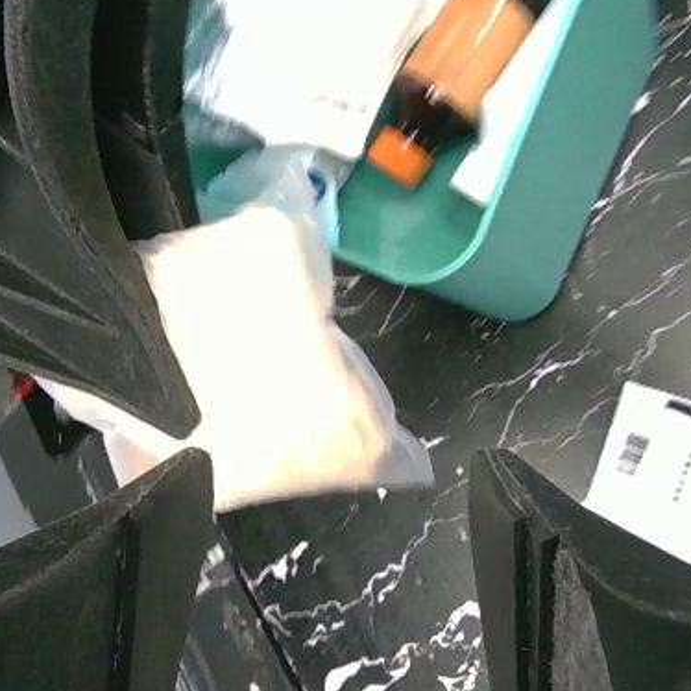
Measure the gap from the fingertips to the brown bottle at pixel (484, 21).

24.1 centimeters

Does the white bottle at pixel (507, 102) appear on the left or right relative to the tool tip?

right

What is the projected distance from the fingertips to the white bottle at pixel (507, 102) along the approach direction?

20.0 centimeters

